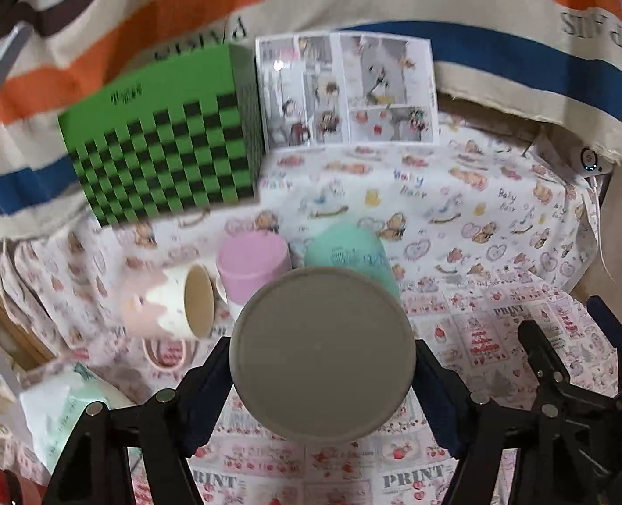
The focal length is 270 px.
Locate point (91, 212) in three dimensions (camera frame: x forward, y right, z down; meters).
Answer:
(0.247, -0.267, -0.054)

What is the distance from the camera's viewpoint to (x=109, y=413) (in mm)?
57

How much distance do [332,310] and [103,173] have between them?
23.7 cm

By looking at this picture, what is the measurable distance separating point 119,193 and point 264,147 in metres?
0.18

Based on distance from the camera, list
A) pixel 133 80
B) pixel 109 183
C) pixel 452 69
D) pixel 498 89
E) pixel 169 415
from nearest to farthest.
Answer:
pixel 169 415, pixel 133 80, pixel 109 183, pixel 498 89, pixel 452 69

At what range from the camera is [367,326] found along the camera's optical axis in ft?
0.30

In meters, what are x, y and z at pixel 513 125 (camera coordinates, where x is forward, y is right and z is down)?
(0.321, 0.336, -0.223)

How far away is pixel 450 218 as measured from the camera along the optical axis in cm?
27.4

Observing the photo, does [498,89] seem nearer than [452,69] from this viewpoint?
Yes

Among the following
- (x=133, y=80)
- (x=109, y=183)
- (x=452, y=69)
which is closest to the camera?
(x=133, y=80)

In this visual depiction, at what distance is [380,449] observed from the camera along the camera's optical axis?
179 millimetres

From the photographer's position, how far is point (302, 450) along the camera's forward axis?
7.25 inches

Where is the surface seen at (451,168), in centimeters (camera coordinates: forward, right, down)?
(25.7, 15.2, -9.4)

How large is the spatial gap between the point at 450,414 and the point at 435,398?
12mm

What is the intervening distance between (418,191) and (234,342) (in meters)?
0.23

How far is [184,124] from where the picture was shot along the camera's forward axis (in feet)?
0.57

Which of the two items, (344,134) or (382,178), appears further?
(344,134)

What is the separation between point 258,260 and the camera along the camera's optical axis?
0.723ft

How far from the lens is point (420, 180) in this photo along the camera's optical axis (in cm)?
24.5

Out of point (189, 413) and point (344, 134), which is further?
point (344, 134)

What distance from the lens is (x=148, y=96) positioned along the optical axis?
0.501 ft

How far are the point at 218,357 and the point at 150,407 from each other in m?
0.03

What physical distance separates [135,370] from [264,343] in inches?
10.60
